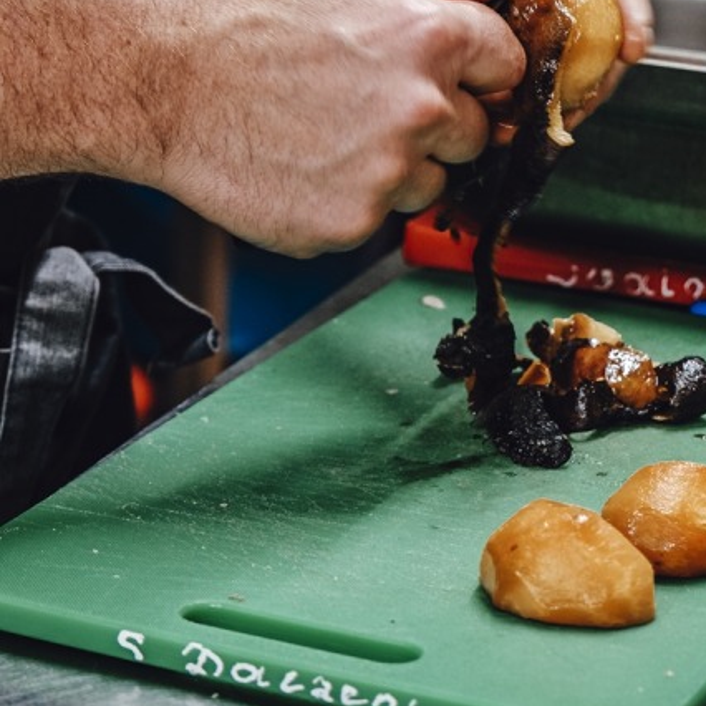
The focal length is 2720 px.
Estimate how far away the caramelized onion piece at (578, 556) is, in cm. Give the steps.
Opposite edges: (479, 568), (653, 569)
Physical size ≈ 5.2 cm
Apparent size = √((653 − 479)² + (569 − 568)²) = 174 px
Depth = focal length × physical size / apparent size = 2720 × 5.2 / 174 = 81.3 cm
